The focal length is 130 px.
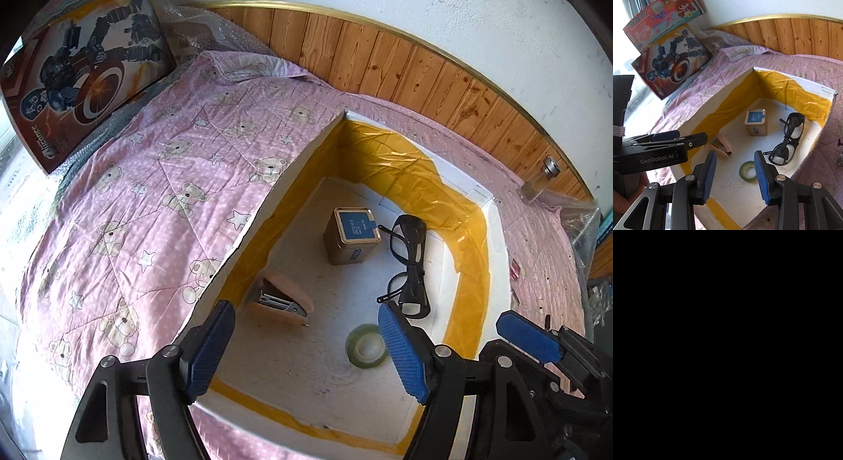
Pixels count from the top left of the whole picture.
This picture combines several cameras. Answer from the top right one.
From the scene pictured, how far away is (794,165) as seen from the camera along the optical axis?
0.224 metres

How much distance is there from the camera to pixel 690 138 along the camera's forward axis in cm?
15.7

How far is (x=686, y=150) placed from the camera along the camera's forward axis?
0.407 ft

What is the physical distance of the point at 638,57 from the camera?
21.34 inches

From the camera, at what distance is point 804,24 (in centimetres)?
38.1

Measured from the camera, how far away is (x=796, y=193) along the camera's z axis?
56mm

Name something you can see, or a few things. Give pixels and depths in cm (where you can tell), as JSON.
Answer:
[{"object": "pink toy box", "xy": [662, 17]}, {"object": "robot toy box", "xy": [670, 62], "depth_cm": 64.8}]

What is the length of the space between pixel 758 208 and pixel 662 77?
751mm

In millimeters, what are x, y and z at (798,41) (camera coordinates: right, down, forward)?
(343, -374, 469)

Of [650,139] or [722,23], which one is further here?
[722,23]

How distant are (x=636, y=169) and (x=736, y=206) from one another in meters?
0.209

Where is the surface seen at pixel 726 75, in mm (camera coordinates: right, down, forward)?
(-7, -195, 590)

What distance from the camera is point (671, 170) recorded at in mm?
178

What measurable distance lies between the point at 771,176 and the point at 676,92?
2.081 ft

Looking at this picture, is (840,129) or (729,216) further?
(840,129)

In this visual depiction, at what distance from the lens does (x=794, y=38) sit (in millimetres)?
472

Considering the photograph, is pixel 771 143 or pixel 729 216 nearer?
pixel 729 216

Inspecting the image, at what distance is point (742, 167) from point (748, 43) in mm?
677
